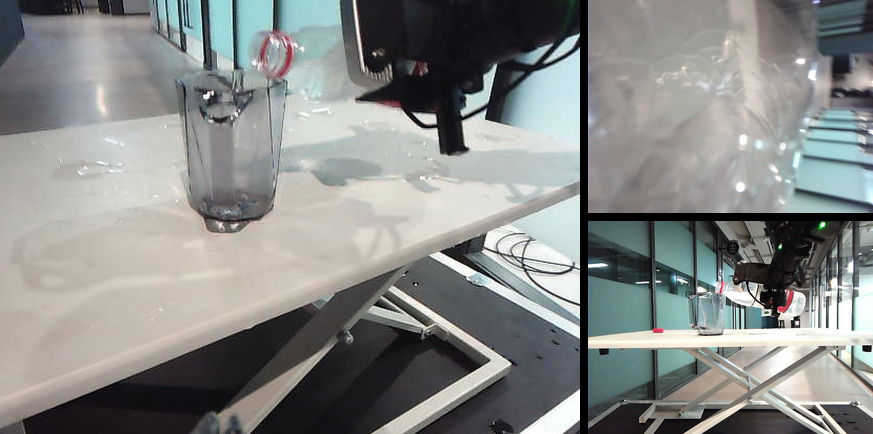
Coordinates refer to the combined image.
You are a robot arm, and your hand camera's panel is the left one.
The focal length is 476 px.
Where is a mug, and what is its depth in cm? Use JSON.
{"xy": [231, 147], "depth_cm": 33.4}
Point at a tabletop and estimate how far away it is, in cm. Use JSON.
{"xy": [91, 168], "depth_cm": 47.7}
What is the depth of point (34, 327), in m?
0.26
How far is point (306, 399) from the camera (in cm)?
60.1
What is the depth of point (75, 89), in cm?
415.5
